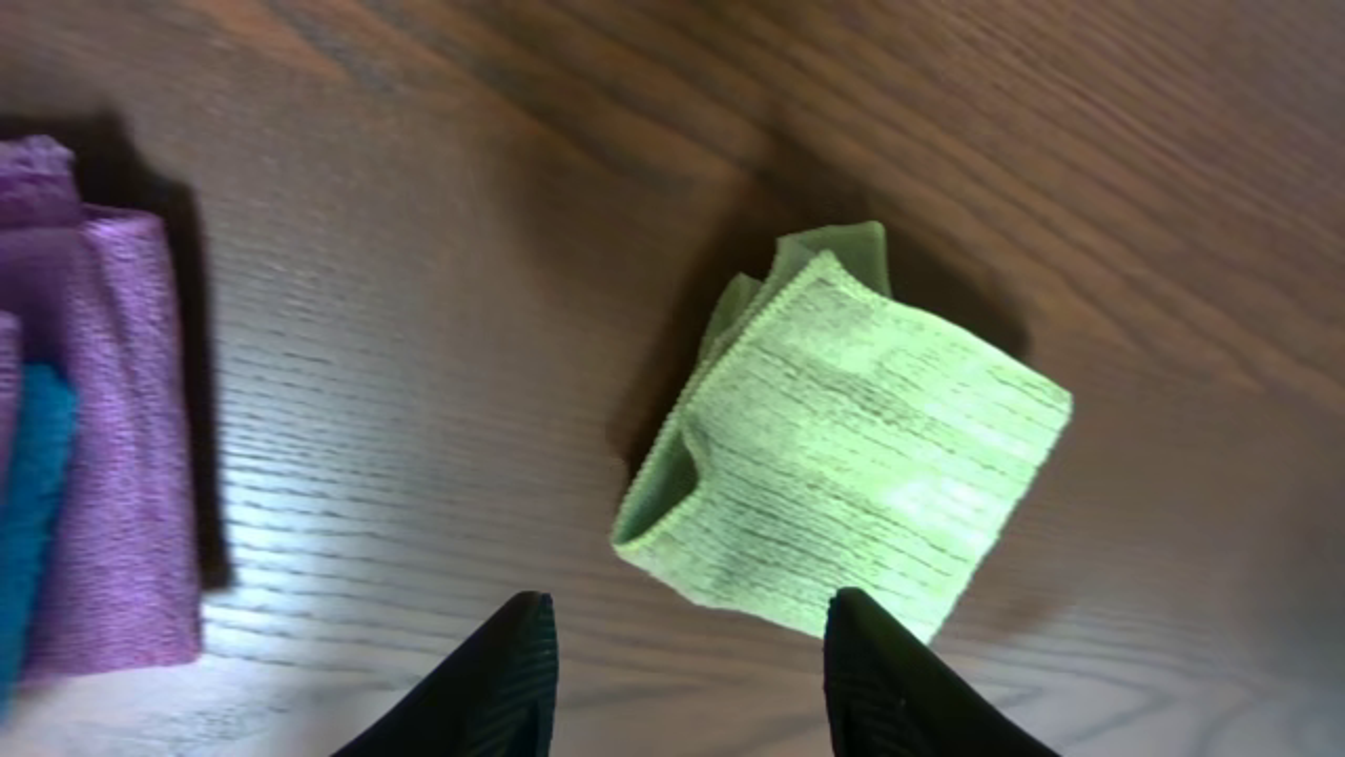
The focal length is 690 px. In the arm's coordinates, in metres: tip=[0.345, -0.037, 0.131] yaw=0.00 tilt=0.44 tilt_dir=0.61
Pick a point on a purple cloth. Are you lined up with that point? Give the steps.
Purple cloth: pixel (87, 270)
Where the gripper would land: (519, 398)
Error right in the image ~ -0.100 m
Error up in the image ~ 0.044 m
Image right, in the arm's axes = (cos(yaw), sin(yaw)) = (cos(0.00), sin(0.00)) = (1.000, 0.000)
Image up, in the arm's axes = (-sin(yaw), cos(yaw)) = (0.000, 1.000)
Move = error right * image right + error up * image up = -0.100 * (1.000, 0.000) + 0.044 * (0.000, 1.000) = (-0.100, 0.044) m
Goal = tip + move = (0.345, -0.037) + (-0.100, 0.044) = (0.245, 0.007) m
Distance to move = sqrt((-0.100)**2 + 0.044**2) = 0.109 m
Lined up (within 0.02 m)? 0.109 >= 0.02, so no
